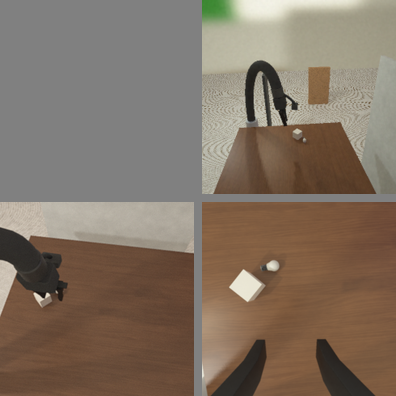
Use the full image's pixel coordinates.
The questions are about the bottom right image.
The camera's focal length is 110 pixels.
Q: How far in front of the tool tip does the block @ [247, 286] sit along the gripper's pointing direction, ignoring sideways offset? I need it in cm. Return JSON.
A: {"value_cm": 12.3}
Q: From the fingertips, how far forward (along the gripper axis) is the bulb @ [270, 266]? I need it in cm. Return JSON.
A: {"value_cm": 15.6}
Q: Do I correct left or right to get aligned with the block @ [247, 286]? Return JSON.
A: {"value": "left"}
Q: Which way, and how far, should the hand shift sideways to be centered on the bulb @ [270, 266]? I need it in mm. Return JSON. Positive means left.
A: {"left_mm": 42}
